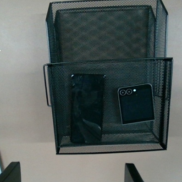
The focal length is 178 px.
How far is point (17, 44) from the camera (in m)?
0.487
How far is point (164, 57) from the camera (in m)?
0.345
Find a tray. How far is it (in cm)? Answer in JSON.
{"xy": [107, 75], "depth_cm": 37.5}
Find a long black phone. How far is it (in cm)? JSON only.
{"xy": [87, 108], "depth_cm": 38.2}
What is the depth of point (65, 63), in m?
0.363
